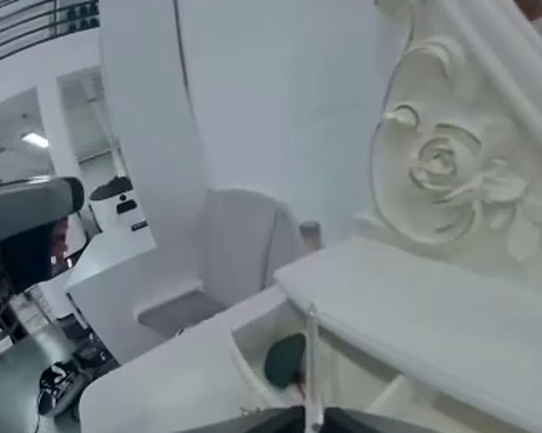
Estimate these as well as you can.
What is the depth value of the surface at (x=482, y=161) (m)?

~0.148 metres

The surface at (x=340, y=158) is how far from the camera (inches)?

~13.3 inches

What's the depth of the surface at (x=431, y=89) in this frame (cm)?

~17.5 centimetres

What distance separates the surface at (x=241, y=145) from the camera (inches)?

~23.5 inches

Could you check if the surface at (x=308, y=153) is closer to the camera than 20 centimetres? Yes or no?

no

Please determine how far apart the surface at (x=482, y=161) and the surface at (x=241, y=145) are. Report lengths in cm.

~51.6 centimetres

